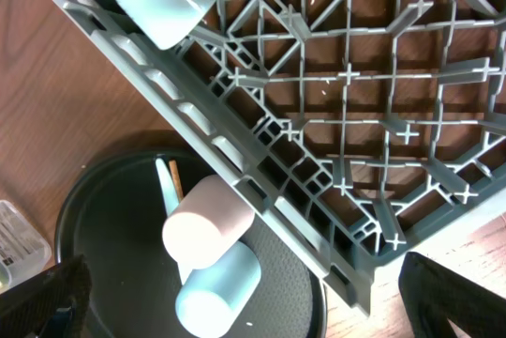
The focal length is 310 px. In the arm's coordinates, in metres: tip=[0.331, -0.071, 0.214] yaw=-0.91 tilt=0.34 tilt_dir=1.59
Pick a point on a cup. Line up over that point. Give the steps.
Cup: pixel (166, 18)
Going straight down, the gripper lands at: (306, 157)
Offset right in the picture ~ -0.090 m
Offset up in the picture ~ 0.107 m
Picture right, in the arm's axes = (cos(yaw), sin(yaw)) = (cos(-0.91), sin(-0.91)) = (0.614, -0.790)
Picture up, in the arm's axes = (-sin(yaw), cos(yaw)) = (0.790, 0.614)
Move = offset right * picture right + offset up * picture up = -0.090 * (0.614, -0.790) + 0.107 * (0.790, 0.614) = (0.029, 0.137) m
Goal = tip + move = (0.331, -0.071) + (0.029, 0.137) = (0.360, 0.066) m
Distance to move = sqrt(0.029**2 + 0.137**2) = 0.140 m
Lined up to begin with (within 0.02 m)? 0.140 >= 0.02, so no
